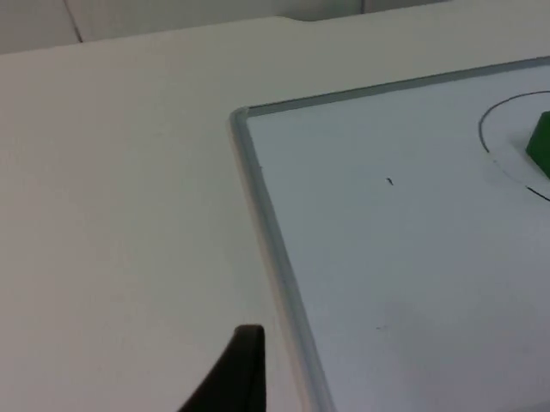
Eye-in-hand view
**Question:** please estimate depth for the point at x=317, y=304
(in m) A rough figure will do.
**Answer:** 0.43 meters.

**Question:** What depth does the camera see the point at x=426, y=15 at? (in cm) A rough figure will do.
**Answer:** 73 centimeters.

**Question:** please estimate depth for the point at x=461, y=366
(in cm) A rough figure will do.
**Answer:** 39 centimeters.

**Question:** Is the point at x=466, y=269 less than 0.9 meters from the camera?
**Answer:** Yes.

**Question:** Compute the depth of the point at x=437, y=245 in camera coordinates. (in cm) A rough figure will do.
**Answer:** 46 centimeters.

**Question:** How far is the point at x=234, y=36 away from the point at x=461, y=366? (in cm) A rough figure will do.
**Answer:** 51 centimeters.

